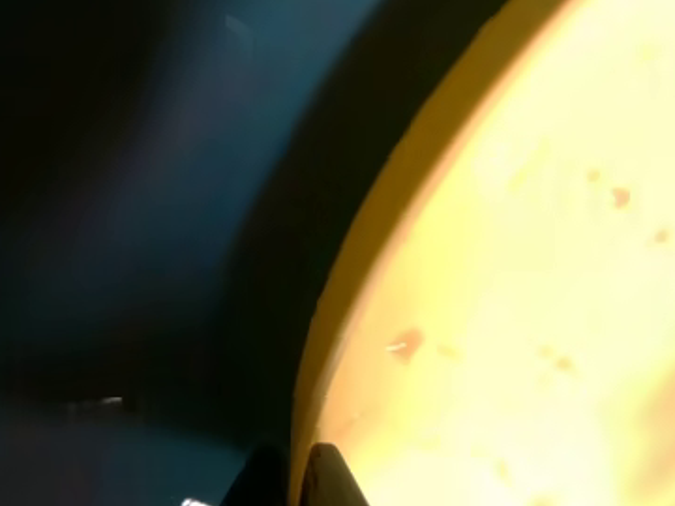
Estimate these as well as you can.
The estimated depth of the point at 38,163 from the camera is 0.067 m.
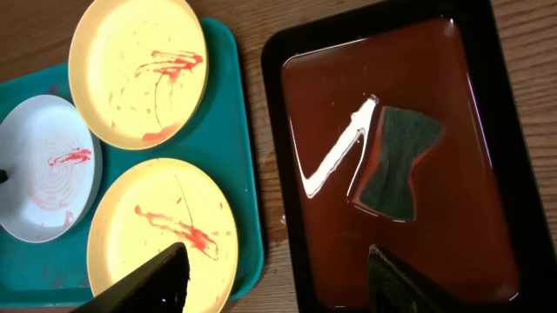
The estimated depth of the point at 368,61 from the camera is 0.265 m.
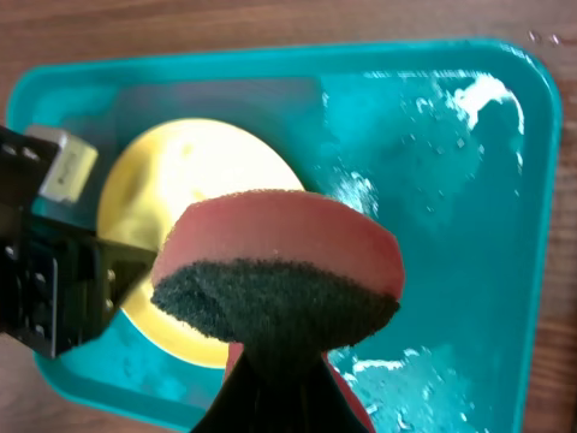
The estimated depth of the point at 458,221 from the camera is 0.253 m.
